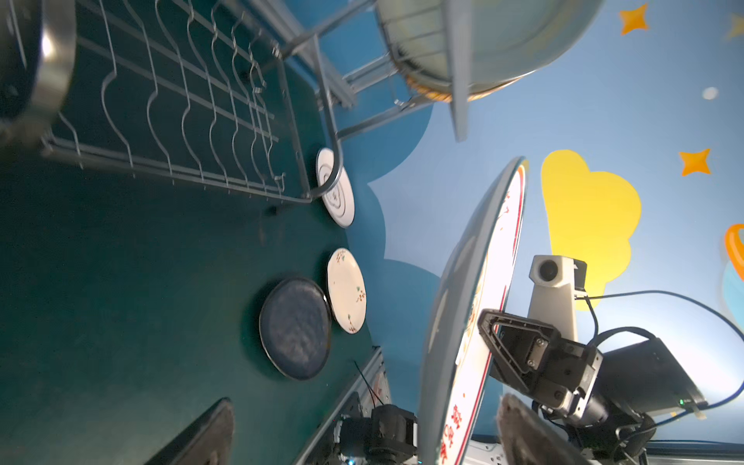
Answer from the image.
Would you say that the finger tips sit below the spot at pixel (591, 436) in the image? No
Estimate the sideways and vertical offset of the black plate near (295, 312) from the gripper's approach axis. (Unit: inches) Left 4.6 inches and down 7.6 inches
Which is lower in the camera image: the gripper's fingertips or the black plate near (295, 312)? The gripper's fingertips
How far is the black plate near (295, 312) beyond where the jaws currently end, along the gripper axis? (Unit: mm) Roughly 301 millimeters
